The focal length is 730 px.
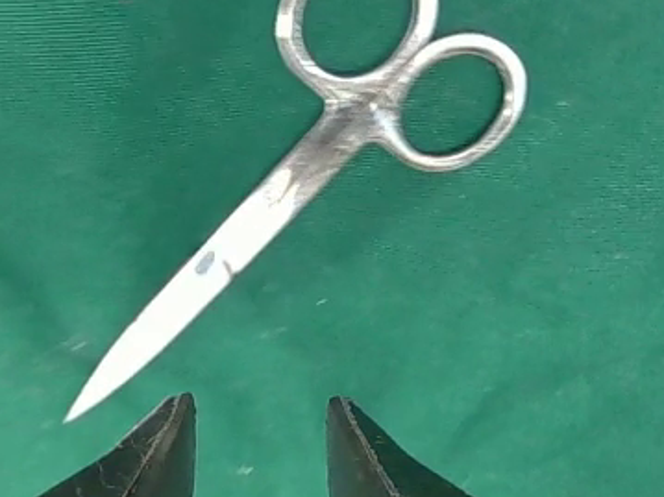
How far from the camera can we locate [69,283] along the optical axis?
164 mm

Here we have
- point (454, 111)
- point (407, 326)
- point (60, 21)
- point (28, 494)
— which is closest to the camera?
point (60, 21)

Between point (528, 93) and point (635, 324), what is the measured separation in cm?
7.4

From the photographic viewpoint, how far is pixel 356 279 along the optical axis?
0.173 metres

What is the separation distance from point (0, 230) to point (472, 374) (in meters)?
0.123

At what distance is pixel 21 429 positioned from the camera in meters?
0.188

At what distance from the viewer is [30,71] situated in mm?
135

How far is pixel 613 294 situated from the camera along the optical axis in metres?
0.184

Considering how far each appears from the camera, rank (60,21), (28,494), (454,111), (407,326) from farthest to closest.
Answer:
(28,494) > (407,326) > (454,111) > (60,21)

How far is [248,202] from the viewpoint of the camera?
0.158m

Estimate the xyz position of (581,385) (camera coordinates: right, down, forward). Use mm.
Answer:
(68, 38, 202)

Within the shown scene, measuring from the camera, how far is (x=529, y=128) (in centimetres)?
15.6

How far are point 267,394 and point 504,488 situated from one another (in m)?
0.086

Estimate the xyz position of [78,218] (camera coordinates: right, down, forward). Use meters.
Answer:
(-0.055, -0.006, 0.155)

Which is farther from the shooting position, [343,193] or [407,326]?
[407,326]

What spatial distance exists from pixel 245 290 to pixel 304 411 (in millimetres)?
45

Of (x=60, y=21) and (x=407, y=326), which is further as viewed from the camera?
(x=407, y=326)

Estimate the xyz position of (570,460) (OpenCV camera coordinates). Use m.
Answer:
(0.072, 0.064, 0.220)

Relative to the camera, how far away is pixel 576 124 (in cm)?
15.6

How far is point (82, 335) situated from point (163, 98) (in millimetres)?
65

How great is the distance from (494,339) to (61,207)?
11.0 cm

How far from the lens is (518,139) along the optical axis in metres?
0.157

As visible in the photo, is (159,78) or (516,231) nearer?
(159,78)
